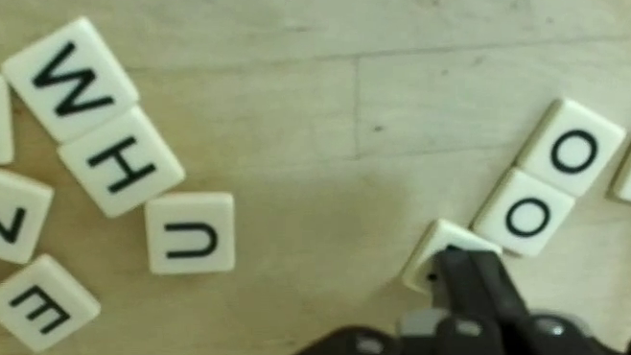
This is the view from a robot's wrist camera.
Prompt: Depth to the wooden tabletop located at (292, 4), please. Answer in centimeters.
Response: Maybe 14 centimeters.

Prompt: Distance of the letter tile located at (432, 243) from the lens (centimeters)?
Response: Approximately 17 centimeters.

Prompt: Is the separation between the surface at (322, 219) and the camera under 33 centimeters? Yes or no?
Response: Yes.

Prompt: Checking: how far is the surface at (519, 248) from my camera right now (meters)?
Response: Approximately 0.17 meters.

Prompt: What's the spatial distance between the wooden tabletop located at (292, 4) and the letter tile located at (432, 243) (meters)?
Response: 0.07 meters

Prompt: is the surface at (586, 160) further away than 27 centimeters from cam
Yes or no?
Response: No.

